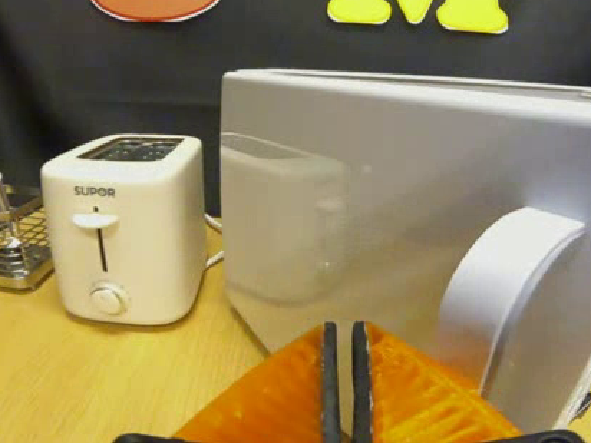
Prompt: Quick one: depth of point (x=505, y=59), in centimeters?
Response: 69.6cm

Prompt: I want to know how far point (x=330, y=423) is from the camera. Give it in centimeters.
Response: 9.8cm

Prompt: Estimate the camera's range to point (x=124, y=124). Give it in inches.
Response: 27.3in

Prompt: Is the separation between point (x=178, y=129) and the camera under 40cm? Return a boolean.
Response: False

